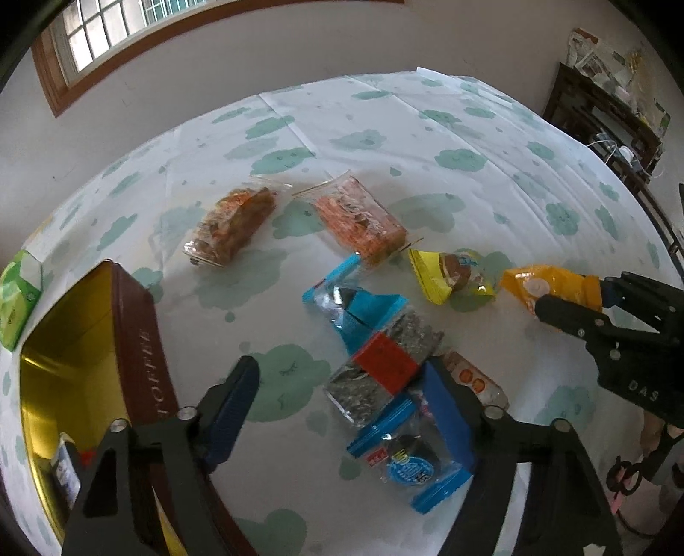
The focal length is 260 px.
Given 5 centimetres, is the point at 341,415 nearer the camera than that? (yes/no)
no

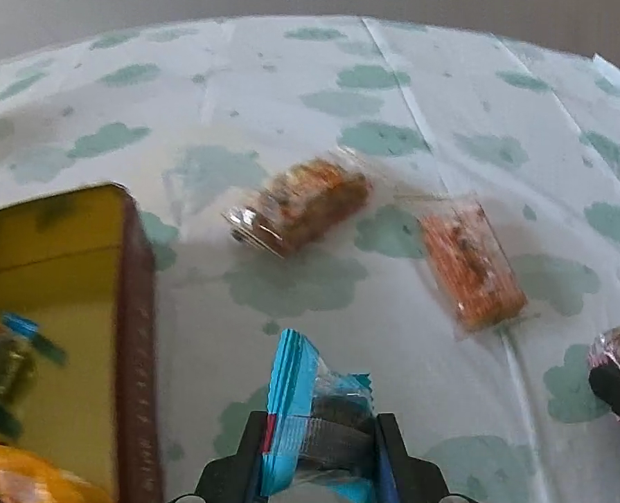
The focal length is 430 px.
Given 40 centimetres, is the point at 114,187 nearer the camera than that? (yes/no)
yes

